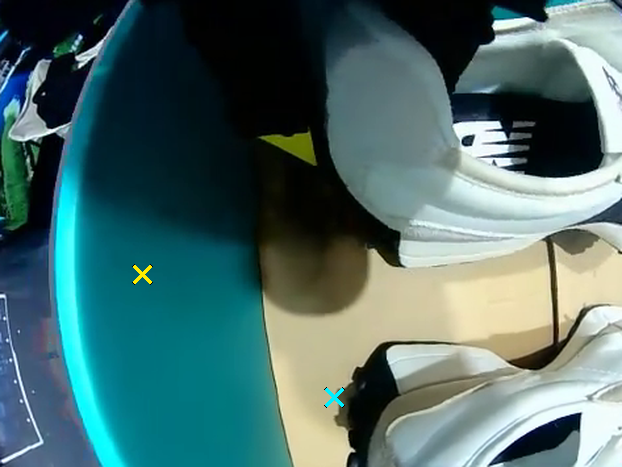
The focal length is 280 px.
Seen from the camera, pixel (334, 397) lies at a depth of 15.5 centimetres.
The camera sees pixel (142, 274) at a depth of 6.7 centimetres.
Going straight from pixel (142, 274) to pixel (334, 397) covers 14.2 centimetres.
